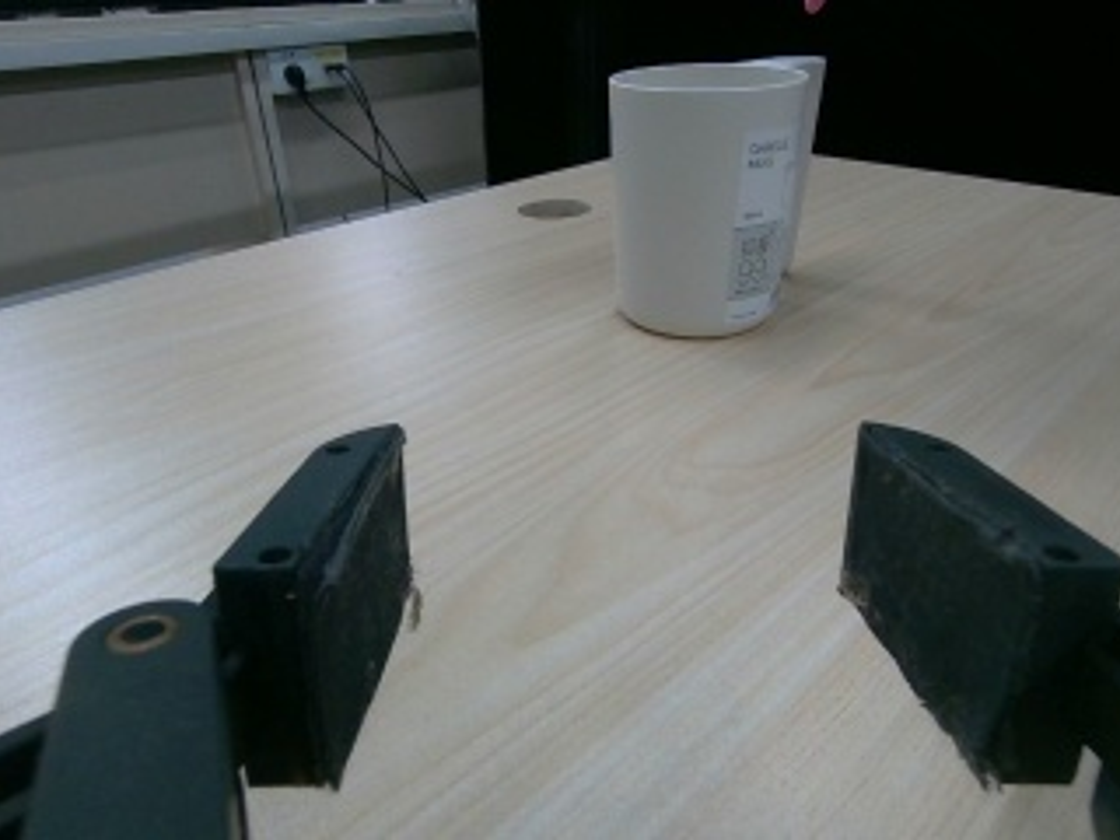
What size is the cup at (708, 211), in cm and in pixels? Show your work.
Real span ≈ 11.4 cm
Opposite edges: (708, 64), (708, 334)
Apparent span = 334 - 64 = 270 px
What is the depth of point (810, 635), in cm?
17.3
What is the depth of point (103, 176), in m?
1.321
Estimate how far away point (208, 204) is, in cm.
146.6
